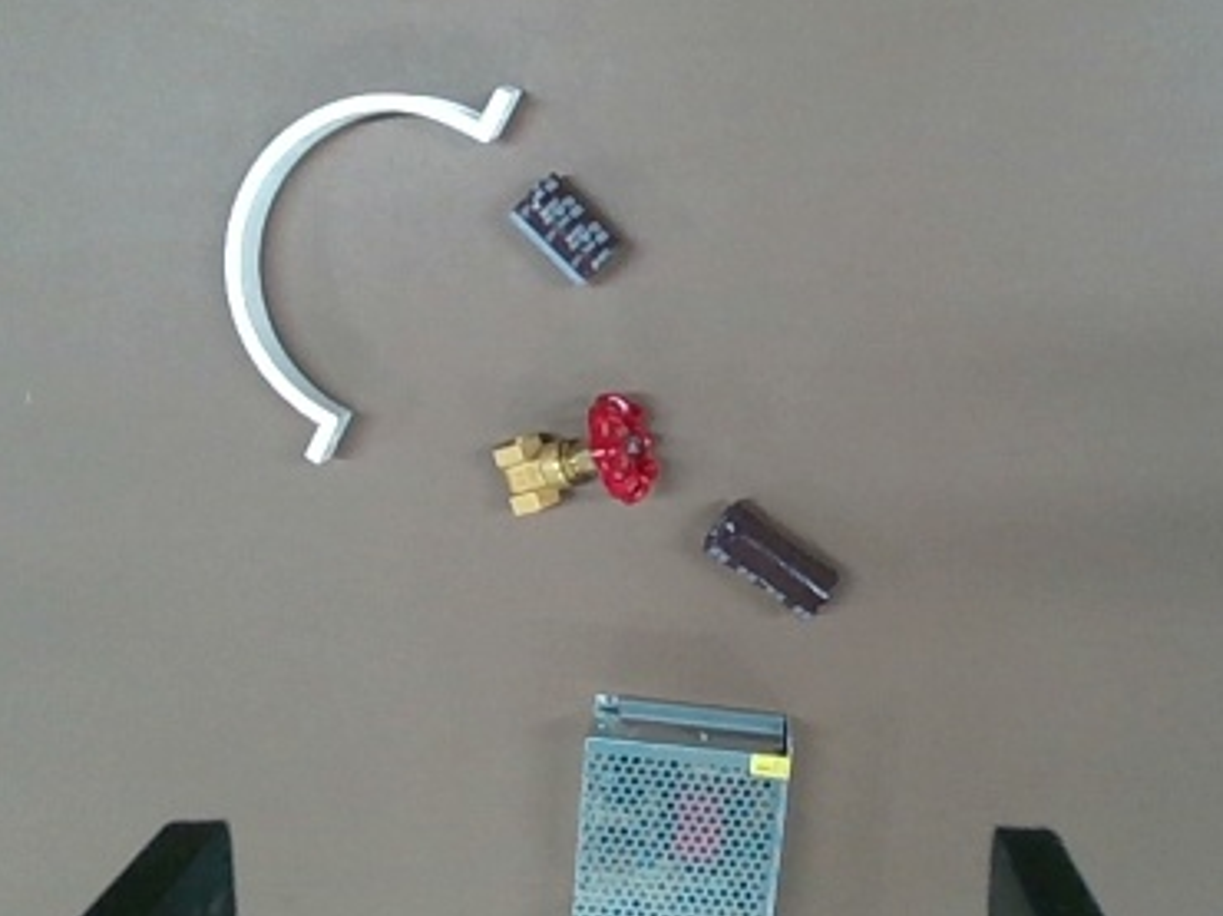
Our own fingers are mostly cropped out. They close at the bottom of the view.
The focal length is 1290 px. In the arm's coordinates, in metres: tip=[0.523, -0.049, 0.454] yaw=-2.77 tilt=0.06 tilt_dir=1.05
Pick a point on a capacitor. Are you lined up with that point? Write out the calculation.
Capacitor: pixel (771, 553)
Where the gripper would land: (714, 423)
Offset right in the picture ~ 0.027 m
Offset up in the picture ~ -0.060 m
Picture right, in the arm's axes = (cos(yaw), sin(yaw)) = (cos(-2.77), sin(-2.77)) = (-0.932, -0.363)
Picture up, in the arm's axes = (-sin(yaw), cos(yaw)) = (0.363, -0.932)
Move = offset right * picture right + offset up * picture up = 0.027 * (-0.932, -0.363) + (-0.060) * (0.363, -0.932) = (-0.047, 0.046) m
Goal = tip + move = (0.523, -0.049) + (-0.047, 0.046) = (0.476, -0.003) m
Distance to move = sqrt((-0.047)**2 + 0.046**2) = 0.066 m
Lined up (within 0.02 m)? 0.066 >= 0.02, so no
